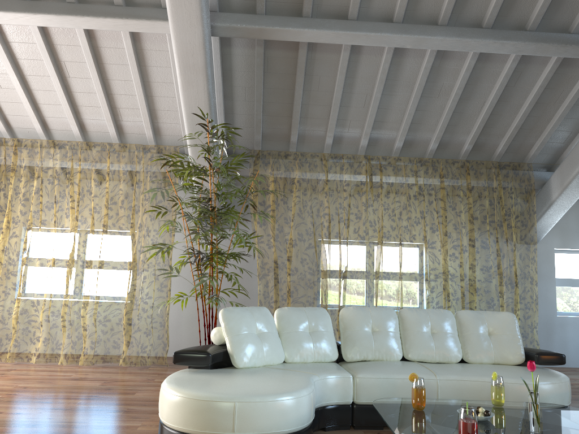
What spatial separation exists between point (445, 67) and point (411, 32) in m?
0.78

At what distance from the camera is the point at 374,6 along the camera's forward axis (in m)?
4.62

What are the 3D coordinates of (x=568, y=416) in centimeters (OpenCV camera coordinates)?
(148, 106, 265)

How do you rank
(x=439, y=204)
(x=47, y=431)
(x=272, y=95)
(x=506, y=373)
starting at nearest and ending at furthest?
(x=47, y=431) < (x=506, y=373) < (x=272, y=95) < (x=439, y=204)

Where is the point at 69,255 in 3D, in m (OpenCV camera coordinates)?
(-8.49, 1.48, 19.39)

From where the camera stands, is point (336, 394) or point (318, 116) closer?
point (336, 394)

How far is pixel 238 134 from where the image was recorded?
5.00m

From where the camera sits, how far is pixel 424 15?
469 cm

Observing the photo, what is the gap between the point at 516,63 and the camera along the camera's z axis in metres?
5.06

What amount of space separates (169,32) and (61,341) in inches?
424

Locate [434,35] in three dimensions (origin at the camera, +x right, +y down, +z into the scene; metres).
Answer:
(1.33, -1.66, 4.60)

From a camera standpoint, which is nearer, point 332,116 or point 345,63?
point 345,63

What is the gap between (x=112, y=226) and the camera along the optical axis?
1335 cm

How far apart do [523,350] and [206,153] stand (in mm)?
3445

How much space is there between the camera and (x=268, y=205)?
40.2ft

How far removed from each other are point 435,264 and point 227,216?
7.80 m

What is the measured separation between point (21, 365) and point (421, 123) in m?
5.23

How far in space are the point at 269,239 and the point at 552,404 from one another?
31.3 ft

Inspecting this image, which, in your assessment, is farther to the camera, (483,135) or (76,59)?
(483,135)

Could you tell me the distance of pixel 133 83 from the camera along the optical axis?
17.7 ft

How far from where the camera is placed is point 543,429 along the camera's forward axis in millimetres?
2374

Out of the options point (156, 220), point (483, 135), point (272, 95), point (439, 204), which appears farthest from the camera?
point (156, 220)

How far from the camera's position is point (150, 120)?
579 centimetres
